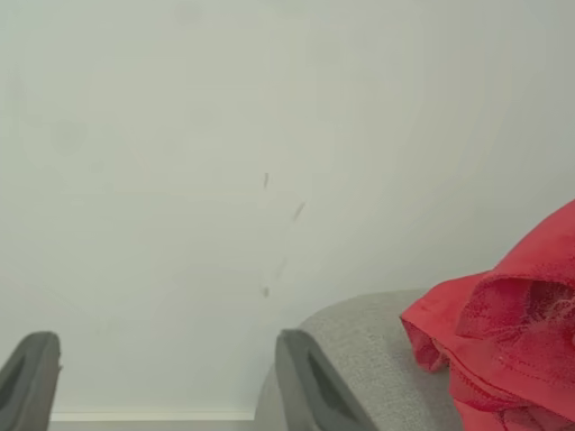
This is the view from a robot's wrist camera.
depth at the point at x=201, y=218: 0.56m
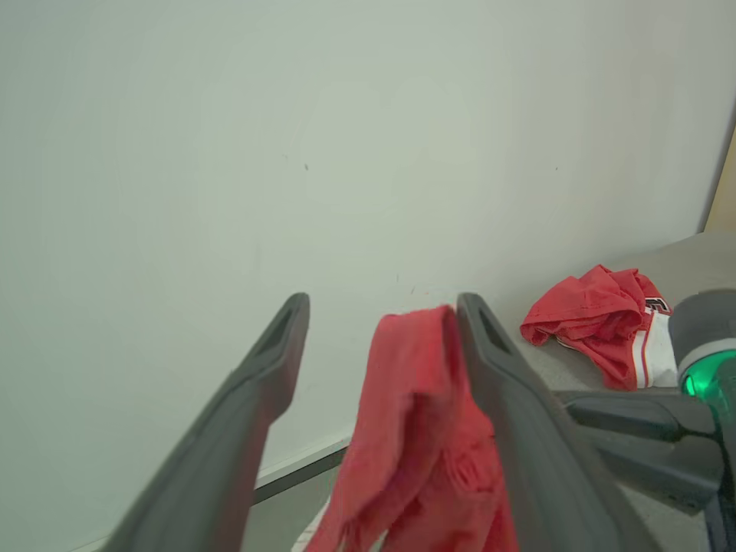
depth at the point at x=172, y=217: 0.47m
